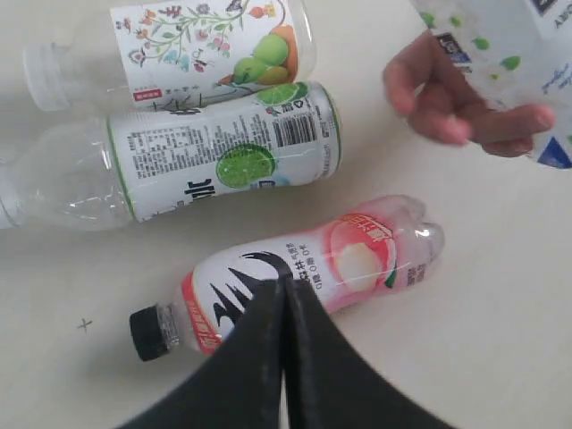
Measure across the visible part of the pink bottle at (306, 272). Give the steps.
True size ≈ 20.6 cm
Opposite edges: (132, 330), (439, 228)
Apparent size = sqrt((439 - 132)^2 + (330 - 228)^2) = 324 px
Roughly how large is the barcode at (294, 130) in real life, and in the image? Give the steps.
True size ≈ 2.5 cm
Opposite edges: (276, 134), (314, 127)
Apparent size = sqrt((314 - 276)^2 + (134 - 127)^2) = 39 px
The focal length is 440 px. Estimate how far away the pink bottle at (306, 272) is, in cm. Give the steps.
Depth = focal length * true size / apparent size = 440 * 20.6 / 324 = 28.0 cm
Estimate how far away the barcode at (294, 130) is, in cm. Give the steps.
Depth = focal length * true size / apparent size = 440 * 2.5 / 39 = 28.2 cm
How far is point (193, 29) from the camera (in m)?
0.274
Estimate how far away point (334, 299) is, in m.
0.277
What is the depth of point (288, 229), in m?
0.335
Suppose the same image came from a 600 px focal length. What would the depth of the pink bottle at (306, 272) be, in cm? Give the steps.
Depth = focal length * true size / apparent size = 600 * 20.6 / 324 = 38.1 cm
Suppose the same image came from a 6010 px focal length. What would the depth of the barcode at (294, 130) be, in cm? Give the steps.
Depth = focal length * true size / apparent size = 6010 * 2.5 / 39 = 385.3 cm
